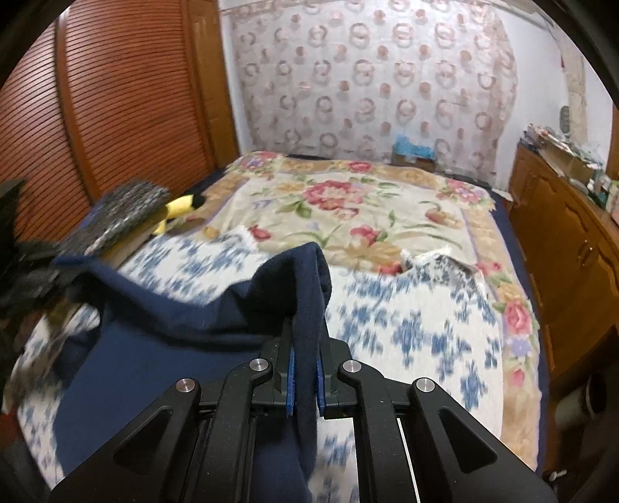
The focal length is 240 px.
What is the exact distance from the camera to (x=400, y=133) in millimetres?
1550

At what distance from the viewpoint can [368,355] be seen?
19.3 centimetres

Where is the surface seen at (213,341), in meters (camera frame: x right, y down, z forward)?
(-0.058, 0.055, 0.142)

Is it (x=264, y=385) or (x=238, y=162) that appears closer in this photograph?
(x=264, y=385)

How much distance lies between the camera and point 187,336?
0.479ft

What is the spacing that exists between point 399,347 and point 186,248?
31.3 centimetres

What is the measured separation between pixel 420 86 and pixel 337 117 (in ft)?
2.35

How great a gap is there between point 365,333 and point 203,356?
143 mm

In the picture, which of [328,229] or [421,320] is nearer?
[421,320]

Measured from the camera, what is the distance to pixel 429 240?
0.70 meters

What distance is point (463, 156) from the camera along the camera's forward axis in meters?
1.37

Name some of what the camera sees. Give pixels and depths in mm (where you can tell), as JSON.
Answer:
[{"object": "navy garment", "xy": [174, 310], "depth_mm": 157}, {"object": "slatted wooden door", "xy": [97, 116]}]

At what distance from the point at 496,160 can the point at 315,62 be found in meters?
1.57

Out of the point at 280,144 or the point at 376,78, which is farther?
the point at 280,144

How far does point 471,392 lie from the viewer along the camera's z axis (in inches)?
5.72

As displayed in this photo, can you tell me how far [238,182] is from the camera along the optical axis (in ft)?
3.61

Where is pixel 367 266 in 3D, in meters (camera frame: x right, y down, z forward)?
(0.172, 0.024, 0.619)

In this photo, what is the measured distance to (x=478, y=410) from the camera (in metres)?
0.13
